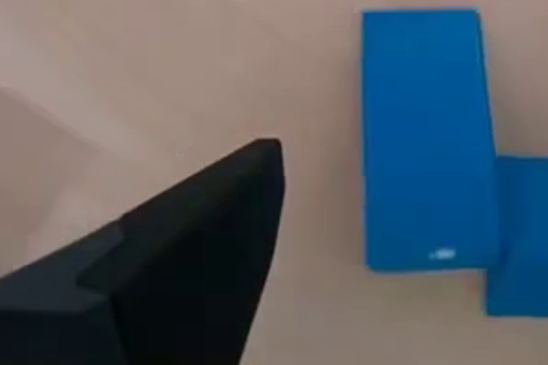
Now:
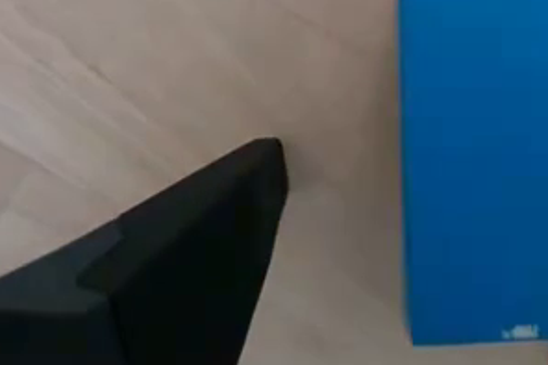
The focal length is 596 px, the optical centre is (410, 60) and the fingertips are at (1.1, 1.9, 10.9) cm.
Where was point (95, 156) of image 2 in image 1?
[139, 143]
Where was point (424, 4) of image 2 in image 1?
[380, 29]
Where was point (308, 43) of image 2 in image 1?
[295, 60]
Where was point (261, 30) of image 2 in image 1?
[261, 51]
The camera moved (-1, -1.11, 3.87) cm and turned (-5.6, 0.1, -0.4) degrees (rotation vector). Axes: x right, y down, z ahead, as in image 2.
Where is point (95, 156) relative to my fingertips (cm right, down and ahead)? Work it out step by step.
Same point in image 1: (139, 143)
Lens distortion: small
With the camera's turn undone = (139, 143) rotated by (5.6, -0.1, 0.4) degrees = (140, 82)
Parallax in y = 82 − 156 = -74 px
Pixels from centre = 82 − 60 = 22 px
Depth = (focal length × move down − pixels from centre × move ahead) ÷ parallax = (596 × (-1.11) − 22 × 3.87) ÷ (-74) = (-661.56 − 85.14) ÷ (-74) = -746.7 ÷ (-74) = 10.1 cm
Right of the camera = (x − centre x) × depth ÷ focal length = (95 − 410) × 10.1 ÷ 596 = -5.3 cm
Down from the camera = (y − centre y) × depth ÷ focal length = (156 − 60) × 10.1 ÷ 596 = 1.6 cm
From the fingertips = (right, down, depth) − fingertips = (-5.3, 1.6, 10.1) − (1.1, 1.9, 10.9) = (-6.4, -0.3, -0.8) cm
Would the fingertips close on that exact spot? no
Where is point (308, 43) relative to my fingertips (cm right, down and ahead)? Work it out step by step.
Same point in image 1: (295, 60)
Lens distortion: small
With the camera's turn undone = (295, 60) rotated by (5.6, -0.1, 0.4) degrees = (294, 1)
Parallax in y = 1 − 43 = -42 px
Pixels from centre = 1 − 60 = -59 px
Depth = (focal length × move down − pixels from centre × move ahead) ÷ parallax = (596 × (-1.11) − (-59) × 3.87) ÷ (-42) = (-661.56 − (-228.33)) ÷ (-42) = -433.23 ÷ (-42) = 10.3 cm
Right of the camera = (x − centre x) × depth ÷ focal length = (308 − 410) × 10.3 ÷ 596 = -1.8 cm
Down from the camera = (y − centre y) × depth ÷ focal length = (43 − 60) × 10.3 ÷ 596 = -0.3 cm
From the fingertips = (right, down, depth) − fingertips = (-1.8, -0.3, 10.3) − (1.1, 1.9, 10.9) = (-2.9, -2.2, -0.6) cm
Would the fingertips close on that exact spot? no
